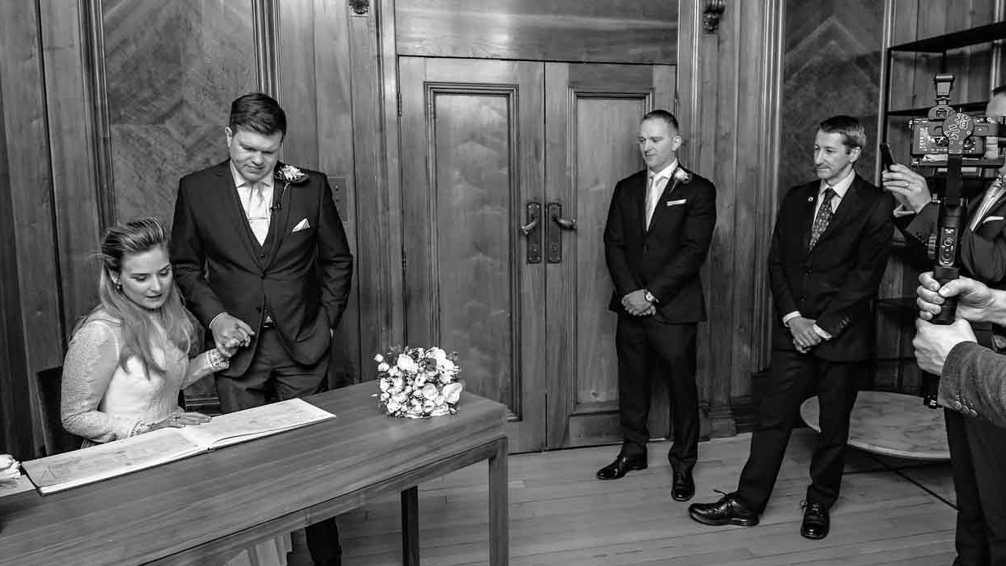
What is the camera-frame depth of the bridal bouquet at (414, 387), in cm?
246.7
